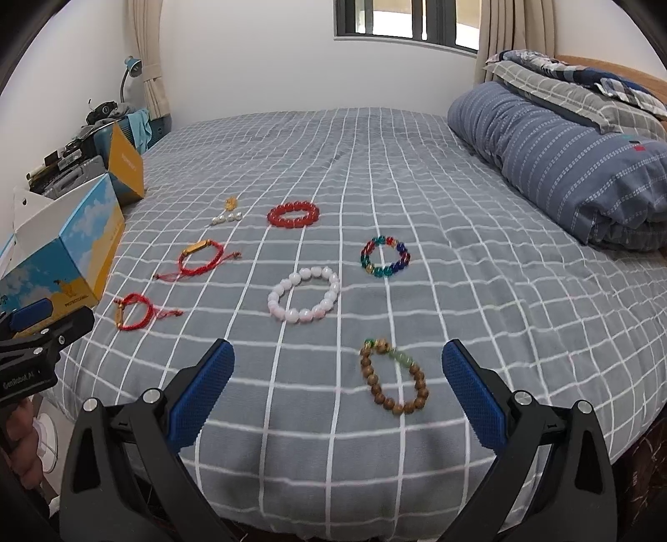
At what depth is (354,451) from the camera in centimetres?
14.1

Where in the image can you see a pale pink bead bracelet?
[304, 295]

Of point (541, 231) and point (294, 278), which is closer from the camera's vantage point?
point (294, 278)

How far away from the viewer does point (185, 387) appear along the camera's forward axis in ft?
0.226

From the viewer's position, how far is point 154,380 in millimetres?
164

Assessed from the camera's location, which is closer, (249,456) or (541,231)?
(249,456)

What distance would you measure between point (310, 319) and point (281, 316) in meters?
0.027

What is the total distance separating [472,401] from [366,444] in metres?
0.102

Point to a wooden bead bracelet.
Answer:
(395, 382)

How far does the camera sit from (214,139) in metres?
0.900

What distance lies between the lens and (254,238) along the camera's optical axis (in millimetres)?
322

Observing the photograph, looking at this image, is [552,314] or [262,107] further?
[262,107]

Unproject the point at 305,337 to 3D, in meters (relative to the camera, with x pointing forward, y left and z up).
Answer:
(0.214, 0.030, -0.056)

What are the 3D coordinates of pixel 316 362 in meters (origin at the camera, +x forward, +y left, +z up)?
(0.194, 0.019, -0.072)

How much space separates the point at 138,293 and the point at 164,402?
276 mm

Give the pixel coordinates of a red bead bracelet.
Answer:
(293, 214)

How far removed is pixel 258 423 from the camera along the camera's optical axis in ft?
0.500

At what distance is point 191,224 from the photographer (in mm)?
362

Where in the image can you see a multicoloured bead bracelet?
[384, 257]

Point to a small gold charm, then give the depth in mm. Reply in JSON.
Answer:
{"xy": [230, 203], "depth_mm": 409}

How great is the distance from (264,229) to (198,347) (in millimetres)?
192

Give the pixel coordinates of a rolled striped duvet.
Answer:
[567, 163]

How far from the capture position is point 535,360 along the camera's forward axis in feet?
0.591
